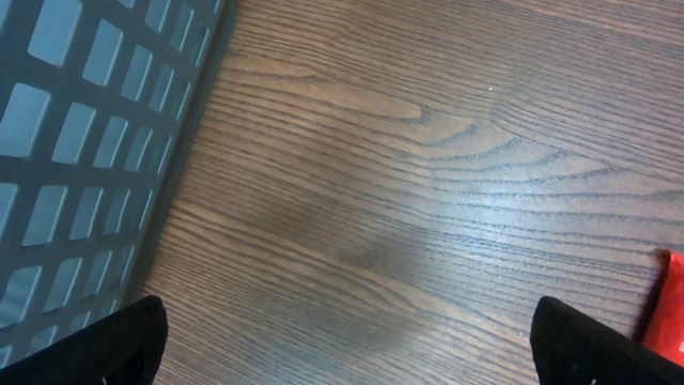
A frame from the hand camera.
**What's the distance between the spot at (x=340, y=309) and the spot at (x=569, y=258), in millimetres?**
161 mm

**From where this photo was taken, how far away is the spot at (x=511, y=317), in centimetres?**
23.6 cm

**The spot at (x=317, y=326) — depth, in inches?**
9.8 in

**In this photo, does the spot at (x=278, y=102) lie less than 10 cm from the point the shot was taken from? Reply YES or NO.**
NO

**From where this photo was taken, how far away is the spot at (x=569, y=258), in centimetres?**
23.4 cm

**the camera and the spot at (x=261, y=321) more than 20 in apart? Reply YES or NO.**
NO

